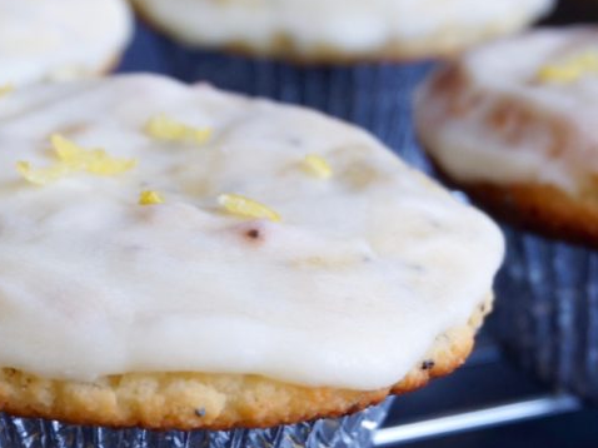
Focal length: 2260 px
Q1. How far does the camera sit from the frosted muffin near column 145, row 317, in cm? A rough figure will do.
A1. 24 cm

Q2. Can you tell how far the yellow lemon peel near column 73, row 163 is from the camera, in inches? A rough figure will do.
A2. 10 in

